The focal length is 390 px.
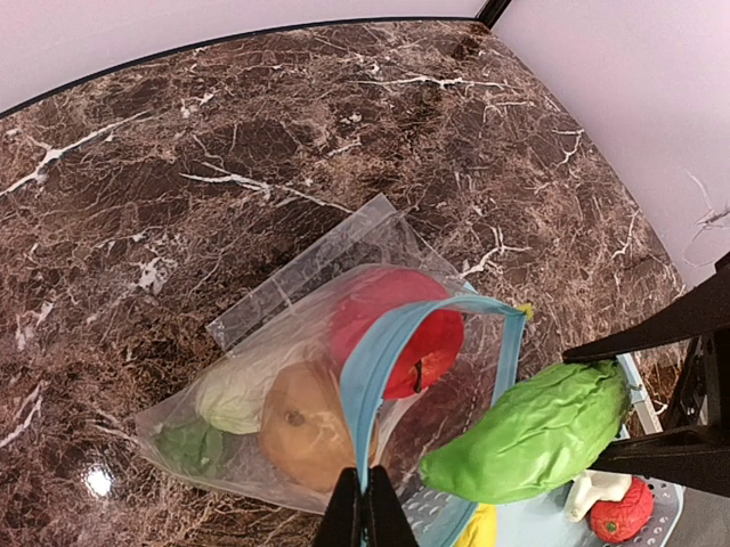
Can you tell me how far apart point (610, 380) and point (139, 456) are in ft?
0.89

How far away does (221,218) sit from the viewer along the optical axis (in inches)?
11.94

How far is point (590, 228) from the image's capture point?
1.552 feet

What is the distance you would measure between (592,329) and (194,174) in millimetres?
452

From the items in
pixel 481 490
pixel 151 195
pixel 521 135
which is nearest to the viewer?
pixel 481 490

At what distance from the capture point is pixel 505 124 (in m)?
0.49

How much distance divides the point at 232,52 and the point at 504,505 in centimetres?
53.6

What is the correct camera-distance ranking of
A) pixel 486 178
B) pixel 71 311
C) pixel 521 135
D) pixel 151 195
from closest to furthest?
pixel 71 311, pixel 151 195, pixel 486 178, pixel 521 135

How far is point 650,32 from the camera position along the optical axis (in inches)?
17.57

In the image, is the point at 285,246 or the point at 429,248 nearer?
the point at 285,246

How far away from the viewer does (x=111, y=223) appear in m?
0.27

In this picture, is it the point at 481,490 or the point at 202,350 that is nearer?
the point at 481,490

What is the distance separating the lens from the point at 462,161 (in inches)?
16.83

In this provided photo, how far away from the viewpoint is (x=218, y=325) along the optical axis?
0.27 m

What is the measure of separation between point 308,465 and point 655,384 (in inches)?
19.63

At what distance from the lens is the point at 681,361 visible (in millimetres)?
452

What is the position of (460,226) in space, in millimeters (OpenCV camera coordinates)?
(106, -50, 385)

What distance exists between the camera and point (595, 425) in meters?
0.10

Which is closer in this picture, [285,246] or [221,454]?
[221,454]

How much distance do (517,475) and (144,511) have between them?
0.783 ft

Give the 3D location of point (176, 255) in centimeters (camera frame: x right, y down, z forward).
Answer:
(-13.7, -1.5, 27.9)

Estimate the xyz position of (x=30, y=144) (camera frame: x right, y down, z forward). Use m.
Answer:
(-0.304, -0.123, 0.264)

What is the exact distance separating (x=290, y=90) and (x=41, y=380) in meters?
0.36
